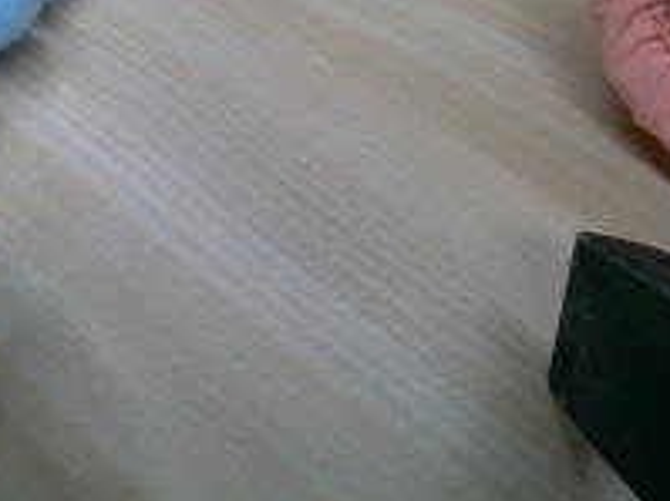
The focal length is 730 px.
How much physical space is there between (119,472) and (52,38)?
0.076 meters

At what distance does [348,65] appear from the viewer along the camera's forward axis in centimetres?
13.0

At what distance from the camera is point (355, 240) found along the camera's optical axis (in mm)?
114

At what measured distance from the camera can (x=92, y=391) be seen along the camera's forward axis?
0.097 m

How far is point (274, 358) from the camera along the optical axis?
4.09 inches

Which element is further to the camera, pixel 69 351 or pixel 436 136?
pixel 436 136

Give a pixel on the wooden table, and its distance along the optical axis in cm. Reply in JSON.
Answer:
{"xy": [281, 226], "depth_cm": 11.3}

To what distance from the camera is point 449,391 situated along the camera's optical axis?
0.107 m

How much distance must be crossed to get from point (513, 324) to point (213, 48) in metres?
0.067

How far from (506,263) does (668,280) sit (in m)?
0.039

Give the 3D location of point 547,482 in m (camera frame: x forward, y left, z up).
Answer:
(0.104, -0.027, -0.030)

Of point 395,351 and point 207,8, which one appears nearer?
point 395,351

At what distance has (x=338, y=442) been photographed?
3.96 inches

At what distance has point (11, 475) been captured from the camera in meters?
0.090

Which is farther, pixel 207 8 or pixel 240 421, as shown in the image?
pixel 207 8

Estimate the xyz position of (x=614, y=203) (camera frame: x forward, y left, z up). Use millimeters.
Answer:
(126, -43, 8)

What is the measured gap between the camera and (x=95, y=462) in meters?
0.093

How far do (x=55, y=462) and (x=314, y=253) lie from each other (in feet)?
0.156
